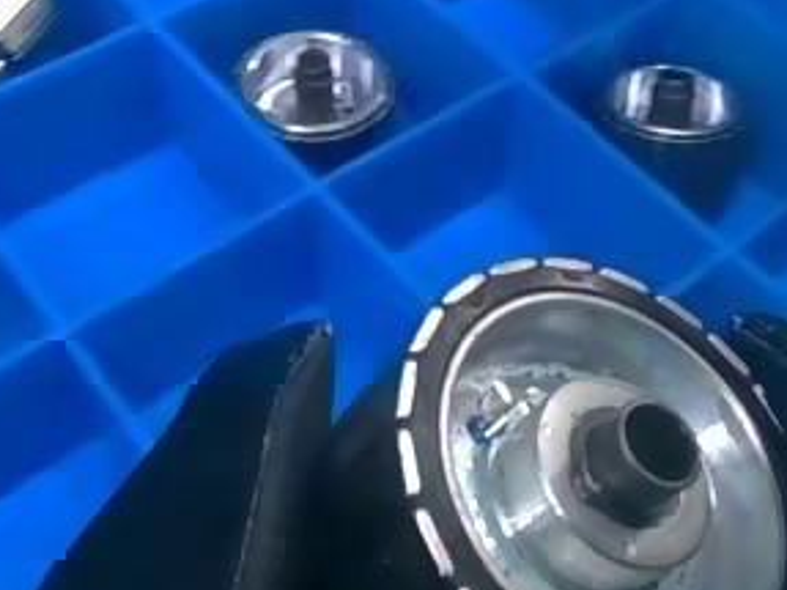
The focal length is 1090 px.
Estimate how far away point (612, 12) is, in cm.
25.7
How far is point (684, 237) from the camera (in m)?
0.201
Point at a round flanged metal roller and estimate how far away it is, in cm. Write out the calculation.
Pixel: (555, 580)
Edge pixels: (327, 524), (785, 524)
Apparent size = 785 - 327 = 458 px
Real size: about 3.6 cm
Distance = focal length * real size / apparent size = 1090 * 3.6 / 458 = 8.6 cm
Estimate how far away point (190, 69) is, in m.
0.216
